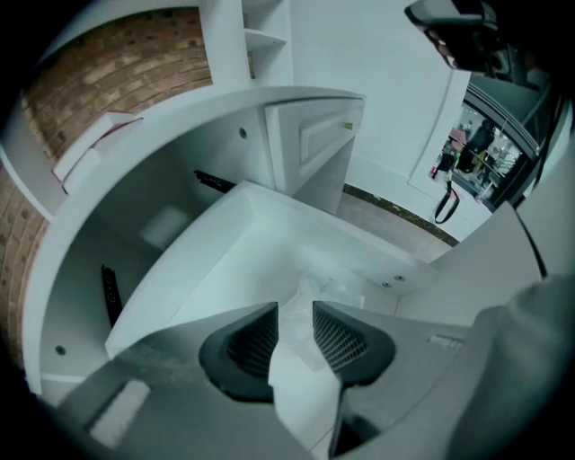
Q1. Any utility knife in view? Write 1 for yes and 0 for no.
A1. 0

